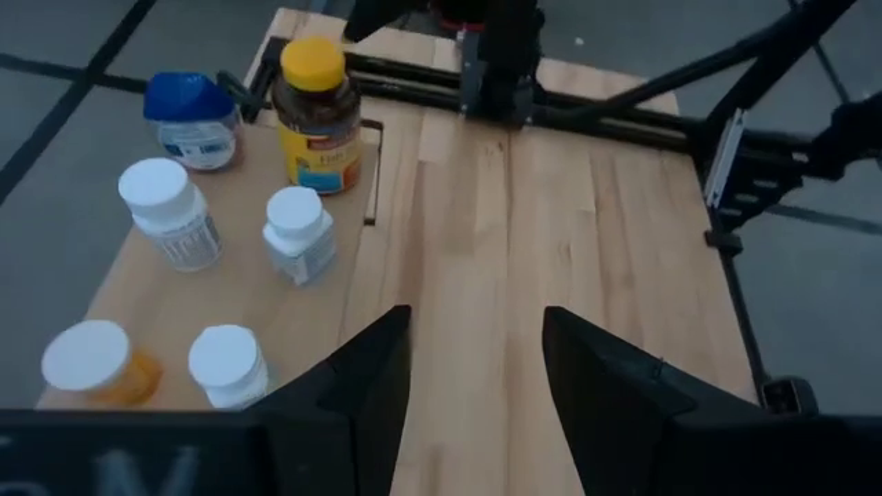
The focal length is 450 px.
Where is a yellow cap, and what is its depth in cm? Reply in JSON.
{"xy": [313, 62], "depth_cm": 33.6}
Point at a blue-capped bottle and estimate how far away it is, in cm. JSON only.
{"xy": [190, 115], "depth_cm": 36.7}
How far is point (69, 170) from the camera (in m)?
1.497
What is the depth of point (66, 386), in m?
0.259
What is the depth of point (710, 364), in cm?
58.4
